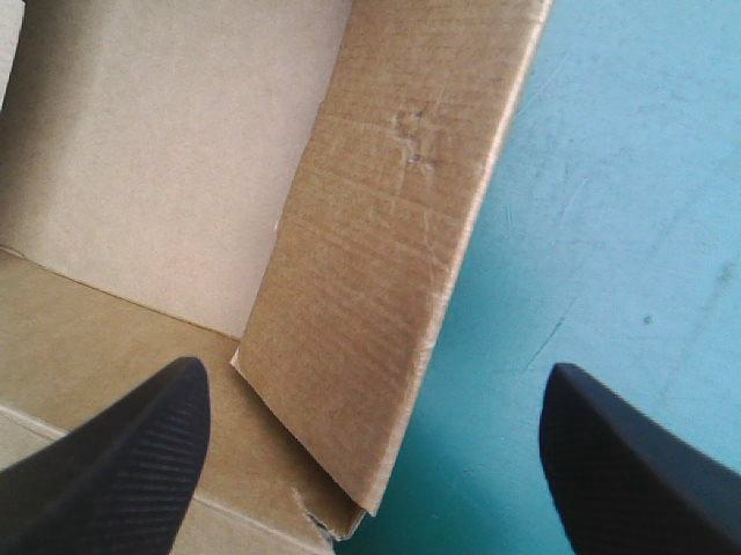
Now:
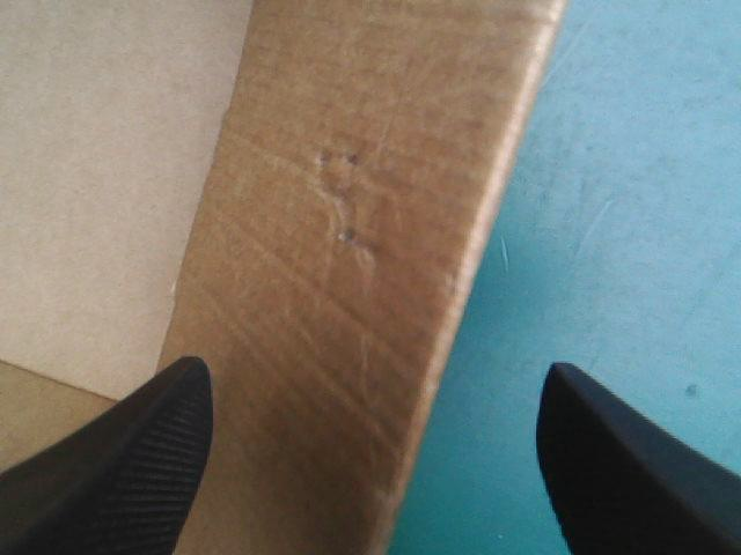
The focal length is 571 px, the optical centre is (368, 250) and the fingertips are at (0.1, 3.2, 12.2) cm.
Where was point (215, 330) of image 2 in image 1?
[314, 241]
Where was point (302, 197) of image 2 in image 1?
[382, 143]
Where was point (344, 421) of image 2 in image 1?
[412, 264]
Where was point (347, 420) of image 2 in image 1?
[414, 262]
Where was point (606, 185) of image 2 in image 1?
[583, 167]
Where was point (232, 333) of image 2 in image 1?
[327, 240]
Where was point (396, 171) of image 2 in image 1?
[448, 114]
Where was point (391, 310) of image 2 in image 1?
[444, 192]
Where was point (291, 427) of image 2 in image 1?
[374, 279]
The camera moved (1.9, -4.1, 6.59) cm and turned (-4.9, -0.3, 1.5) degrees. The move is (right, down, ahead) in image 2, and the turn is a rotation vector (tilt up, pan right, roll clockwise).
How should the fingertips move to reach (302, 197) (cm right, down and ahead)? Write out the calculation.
Match in image 1: (382, 143)
Lens distortion: small
With the camera's turn undone = (382, 143) rotated by (4.9, 0.3, -1.5) degrees = (382, 91)
Shift in y = 91 - 197 = -106 px
Pixels from centre = 91 - 250 = -159 px
Depth = (focal length * move down - pixels from centre * move ahead) / shift = (571 * (-4.1) - (-159) * 6.59) / (-106) = (-2341.1 - (-1047.81)) / (-106) = -1293.29 / (-106) = 12.2 cm
Right of the camera = (x - centre x) * depth / focal length = (302 - 368) * 12.2 / 571 = -1.4 cm
Down from the camera = (y - centre y) * depth / focal length = (197 - 250) * 12.2 / 571 = -1.1 cm
From the fingertips = (right, down, depth) - fingertips = (-1.4, -1.1, 12.2) - (0.1, 3.2, 12.2) = (-1.5, -4.3, 0.0) cm
Between the fingers? no
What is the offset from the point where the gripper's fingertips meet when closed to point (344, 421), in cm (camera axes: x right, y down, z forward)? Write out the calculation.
Match in image 1: (412, 264)
Lens distortion: small
With the camera's turn undone = (412, 264) rotated by (4.9, 0.3, -1.5) degrees = (415, 214)
Shift in y = 214 - 421 = -207 px
Pixels from centre = 214 - 250 = -36 px
Depth = (focal length * move down - pixels from centre * move ahead) / shift = (571 * (-4.1) - (-36) * 6.59) / (-207) = (-2341.1 - (-237.24)) / (-207) = -2103.86 / (-207) = 10.2 cm
Right of the camera = (x - centre x) * depth / focal length = (344 - 368) * 10.2 / 571 = -0.4 cm
Down from the camera = (y - centre y) * depth / focal length = (421 - 250) * 10.2 / 571 = 3.1 cm
From the fingertips = (right, down, depth) - fingertips = (-0.4, 3.1, 10.2) - (0.1, 3.2, 12.2) = (-0.5, -0.1, -2.0) cm
Between the fingers? yes
